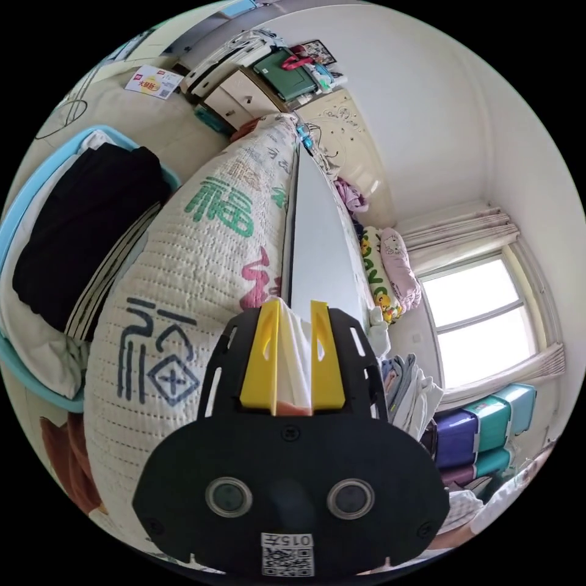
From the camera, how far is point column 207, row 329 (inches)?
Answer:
5.0 inches
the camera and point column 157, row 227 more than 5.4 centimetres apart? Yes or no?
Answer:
yes
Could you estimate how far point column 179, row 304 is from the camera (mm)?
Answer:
116 millimetres
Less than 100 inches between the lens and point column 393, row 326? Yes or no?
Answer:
yes
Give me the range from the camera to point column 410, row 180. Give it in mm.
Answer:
1560 millimetres
